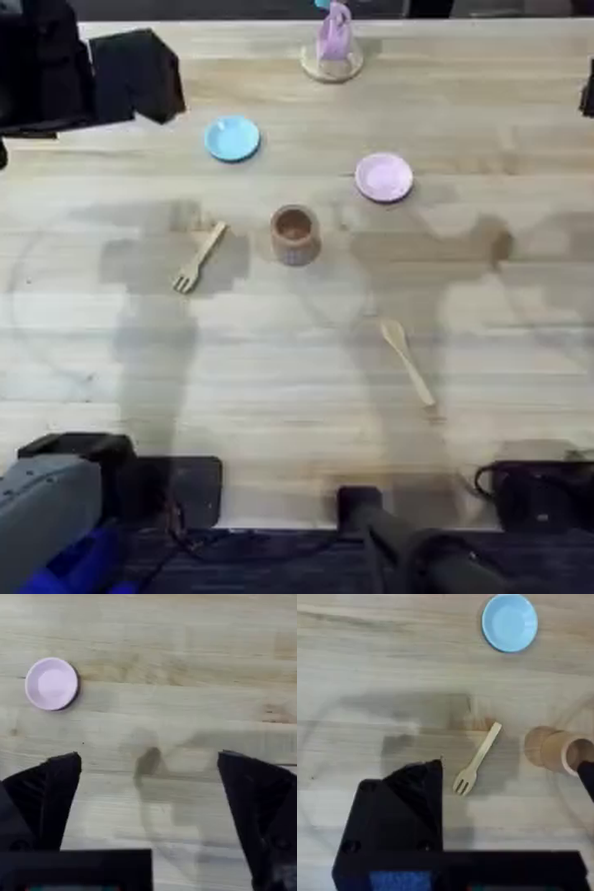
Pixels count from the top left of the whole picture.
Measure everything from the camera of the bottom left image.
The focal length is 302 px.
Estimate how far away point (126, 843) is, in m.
0.433
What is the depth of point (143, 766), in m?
0.439
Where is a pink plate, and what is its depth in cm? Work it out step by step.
Location: (51, 683)
Opposite edges: (25, 684), (79, 684)
Apparent size = 79 - 25 = 54 px
True size ~ 8.2 cm
Distance from the camera = focal length * true size / apparent size = 302 * 8.2 / 54 = 45.9 cm
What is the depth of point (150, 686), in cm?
44.5
